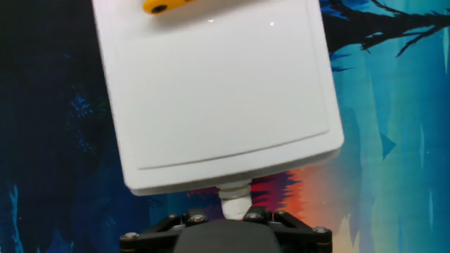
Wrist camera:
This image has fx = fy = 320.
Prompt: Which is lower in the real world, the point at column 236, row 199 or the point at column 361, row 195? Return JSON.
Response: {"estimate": "point at column 361, row 195"}

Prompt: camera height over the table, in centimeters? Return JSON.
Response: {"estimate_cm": 44.3}

